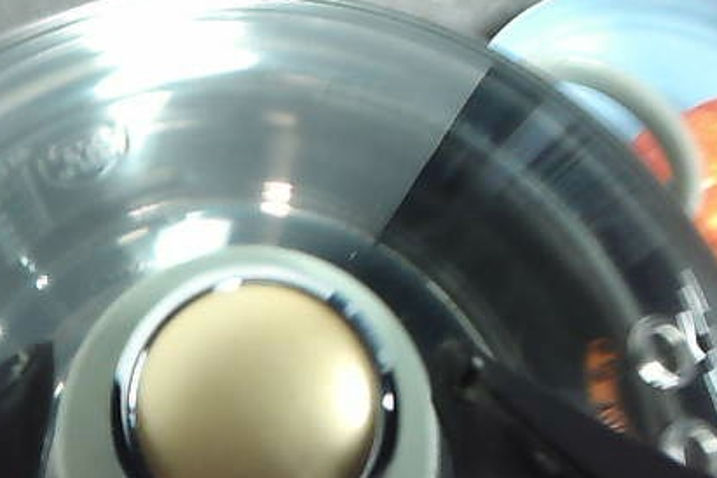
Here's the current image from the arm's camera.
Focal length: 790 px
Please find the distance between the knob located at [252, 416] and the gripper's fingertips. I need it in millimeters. Close to 9 millimeters.
